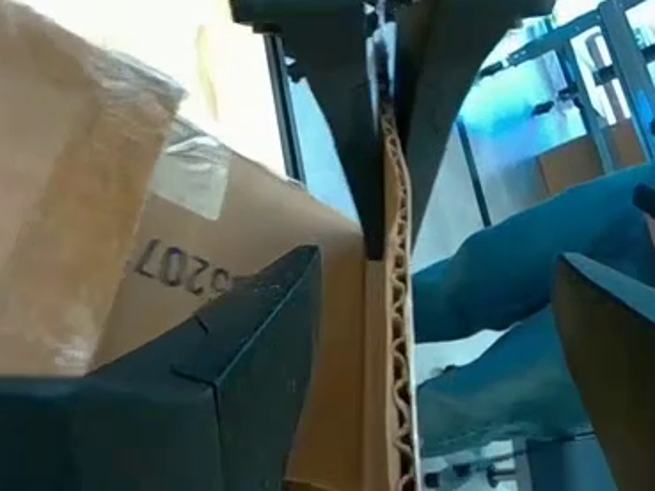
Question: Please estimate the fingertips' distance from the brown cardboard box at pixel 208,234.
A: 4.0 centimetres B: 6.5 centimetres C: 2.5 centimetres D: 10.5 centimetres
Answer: D

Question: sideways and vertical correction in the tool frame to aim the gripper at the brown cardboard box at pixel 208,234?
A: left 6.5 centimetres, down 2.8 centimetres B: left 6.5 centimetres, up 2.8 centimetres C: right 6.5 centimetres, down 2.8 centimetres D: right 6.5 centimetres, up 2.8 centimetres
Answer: A

